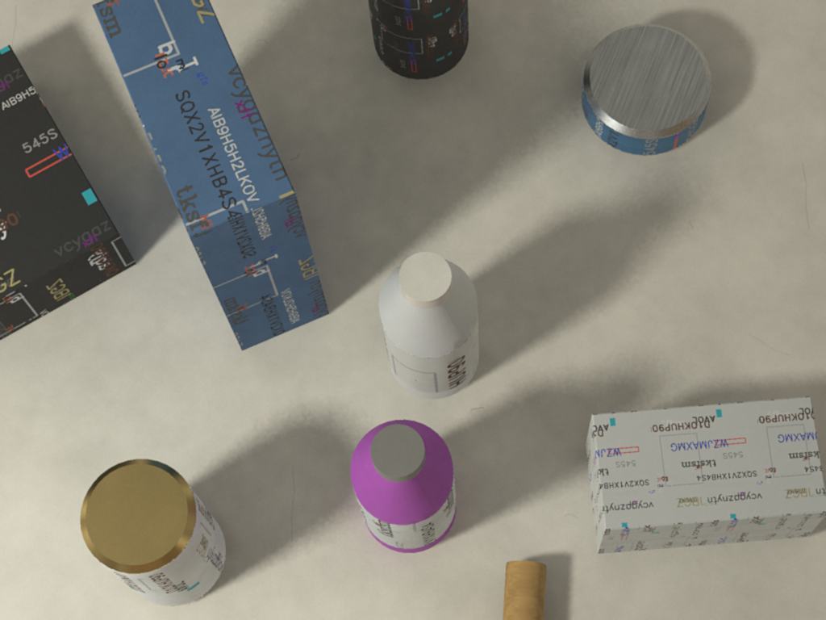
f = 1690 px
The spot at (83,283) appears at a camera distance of 1.11 m.
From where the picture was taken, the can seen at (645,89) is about 1.12 m away.
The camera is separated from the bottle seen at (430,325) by 0.98 m.
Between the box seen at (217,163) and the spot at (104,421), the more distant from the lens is the spot at (104,421).
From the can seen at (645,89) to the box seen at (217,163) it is 0.33 m.
